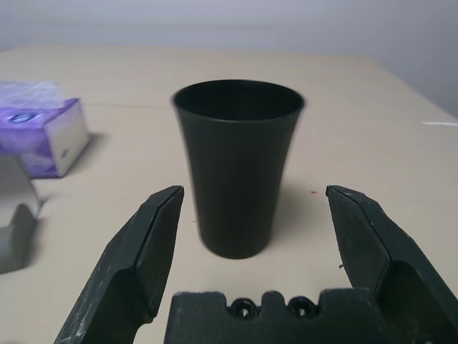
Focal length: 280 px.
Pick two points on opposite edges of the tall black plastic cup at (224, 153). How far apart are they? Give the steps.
Real size ≈ 12.8 cm
Edge pixels: (202, 240), (244, 80)
Size in pixels = √((244 - 202)² + (240 - 80)²) = 165 px
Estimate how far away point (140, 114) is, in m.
0.47
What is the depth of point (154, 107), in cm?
50.1
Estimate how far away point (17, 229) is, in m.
0.21
